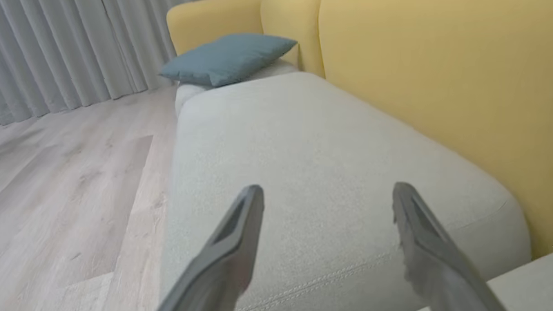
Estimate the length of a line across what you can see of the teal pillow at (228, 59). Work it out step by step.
Real size ≈ 49.7 cm
Opposite edges: (177, 80), (282, 38)
Apparent size = √((282 − 177)² + (80 − 38)²) = 113 px
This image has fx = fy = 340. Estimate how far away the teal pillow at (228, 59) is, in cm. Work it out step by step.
Depth = focal length × real size / apparent size = 340 × 49.7 / 113 = 149.5 cm
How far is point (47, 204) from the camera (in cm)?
142.3
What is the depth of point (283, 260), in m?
0.440
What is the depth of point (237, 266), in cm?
8.1
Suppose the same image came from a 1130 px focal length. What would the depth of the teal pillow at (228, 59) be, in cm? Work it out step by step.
Depth = focal length × real size / apparent size = 1130 × 49.7 / 113 = 497.0 cm
